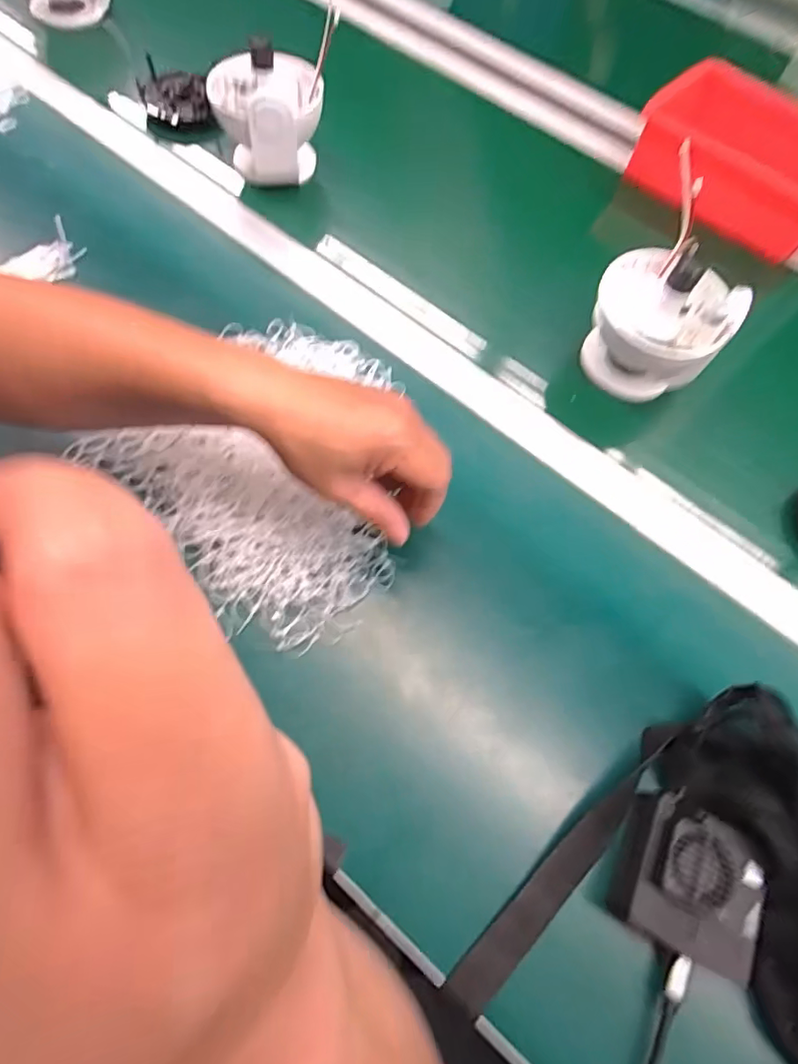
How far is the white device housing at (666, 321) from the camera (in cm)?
48.0
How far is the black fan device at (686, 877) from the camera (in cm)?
30.7
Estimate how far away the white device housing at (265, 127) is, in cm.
56.1
